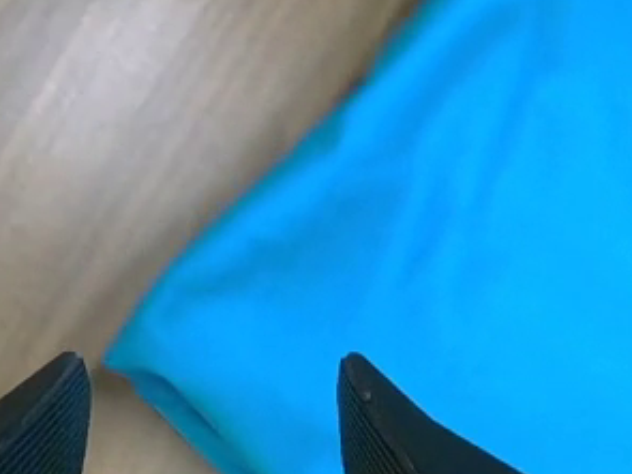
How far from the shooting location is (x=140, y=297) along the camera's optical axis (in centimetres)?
23.5

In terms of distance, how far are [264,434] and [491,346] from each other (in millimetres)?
74

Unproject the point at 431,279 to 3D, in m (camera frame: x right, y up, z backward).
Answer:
(0.033, -0.013, -0.246)

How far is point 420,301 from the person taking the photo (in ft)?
0.799

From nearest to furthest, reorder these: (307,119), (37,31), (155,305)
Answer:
(155,305) < (37,31) < (307,119)

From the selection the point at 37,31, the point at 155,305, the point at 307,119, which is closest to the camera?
the point at 155,305

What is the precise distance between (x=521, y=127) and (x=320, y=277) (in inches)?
3.21

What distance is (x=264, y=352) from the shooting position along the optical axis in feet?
0.735

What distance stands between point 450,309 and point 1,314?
12.7 cm

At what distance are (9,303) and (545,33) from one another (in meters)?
0.181

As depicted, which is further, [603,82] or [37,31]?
[603,82]

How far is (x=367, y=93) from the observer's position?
0.797 ft

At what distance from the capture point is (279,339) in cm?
22.6

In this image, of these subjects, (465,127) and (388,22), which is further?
(388,22)

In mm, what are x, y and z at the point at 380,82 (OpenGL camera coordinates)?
(18, 44, -244)

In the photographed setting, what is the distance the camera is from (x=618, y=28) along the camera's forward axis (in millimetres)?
284

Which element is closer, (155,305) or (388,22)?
(155,305)

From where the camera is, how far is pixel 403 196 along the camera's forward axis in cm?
24.3

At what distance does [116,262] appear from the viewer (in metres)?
0.234

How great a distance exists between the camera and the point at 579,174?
0.887 feet

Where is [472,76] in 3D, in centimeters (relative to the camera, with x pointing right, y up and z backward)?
(4.6, 4.7, -25.5)

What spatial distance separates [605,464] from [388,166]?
0.111 metres

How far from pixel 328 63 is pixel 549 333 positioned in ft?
0.351
